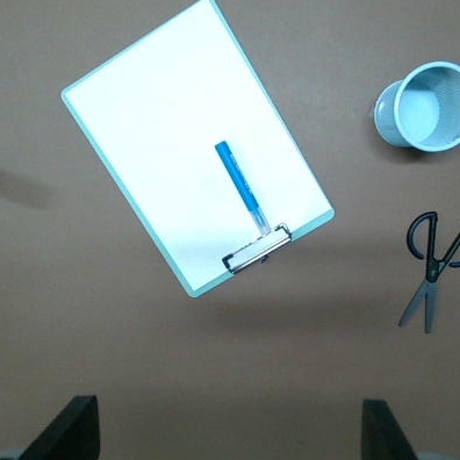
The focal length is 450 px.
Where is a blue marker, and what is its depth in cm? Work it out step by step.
Pixel: (221, 146)
Endpoints: (219, 143), (266, 233)
Span in pixels = √((266 − 219)² + (233 − 143)²) = 102 px
True span ≈ 12.9 cm
Distance from the camera = focal length × true span ÷ span in pixels = 450 × 12.9 ÷ 102 = 56.9 cm
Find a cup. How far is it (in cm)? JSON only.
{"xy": [428, 112], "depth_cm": 54.8}
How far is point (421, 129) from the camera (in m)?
0.55
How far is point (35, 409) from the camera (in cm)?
63.9
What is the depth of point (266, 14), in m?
0.54
